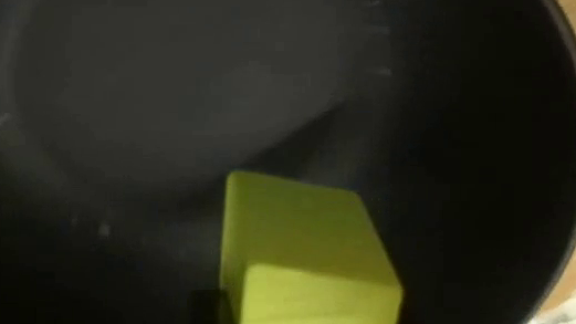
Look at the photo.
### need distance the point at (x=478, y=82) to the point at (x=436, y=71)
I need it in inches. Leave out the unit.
0.6

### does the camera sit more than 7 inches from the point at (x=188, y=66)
Yes.

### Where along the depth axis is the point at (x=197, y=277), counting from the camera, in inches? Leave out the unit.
10.0

